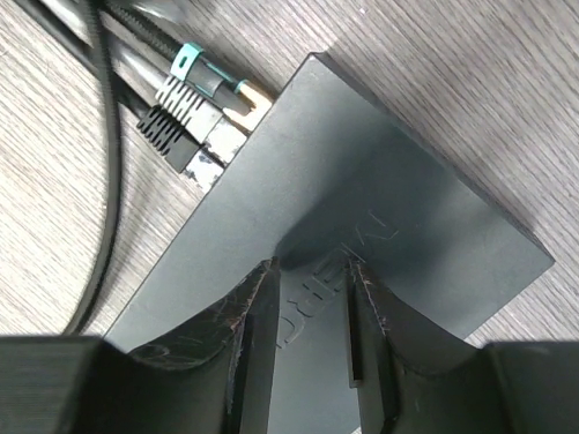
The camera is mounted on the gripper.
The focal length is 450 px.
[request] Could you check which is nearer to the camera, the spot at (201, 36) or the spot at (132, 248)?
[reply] spot at (201, 36)
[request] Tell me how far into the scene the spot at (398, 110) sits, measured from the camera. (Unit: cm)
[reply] 15.4
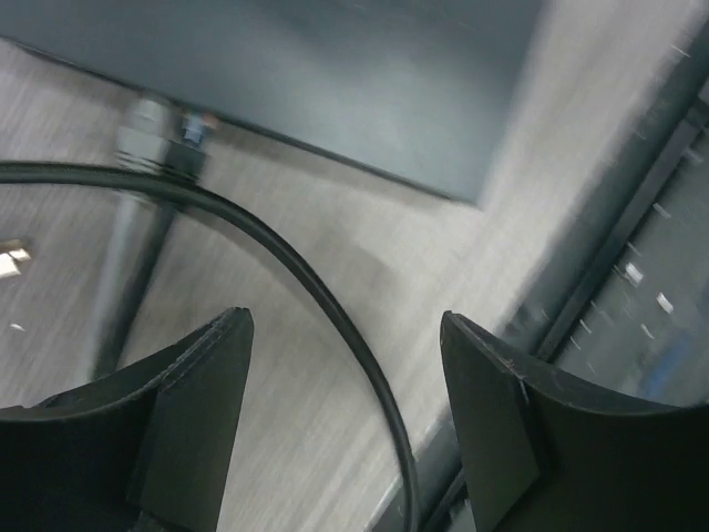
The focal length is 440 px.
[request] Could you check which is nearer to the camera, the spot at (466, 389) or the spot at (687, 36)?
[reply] spot at (466, 389)
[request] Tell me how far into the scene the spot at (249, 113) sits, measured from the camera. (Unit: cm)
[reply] 13.6
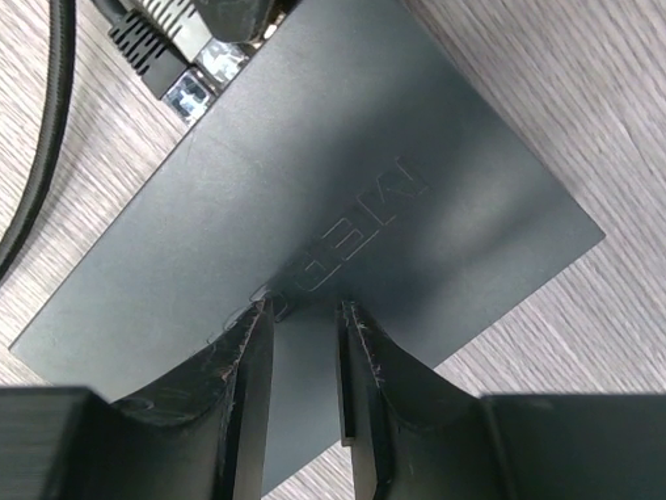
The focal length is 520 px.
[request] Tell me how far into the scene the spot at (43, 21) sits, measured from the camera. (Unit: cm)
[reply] 15.1
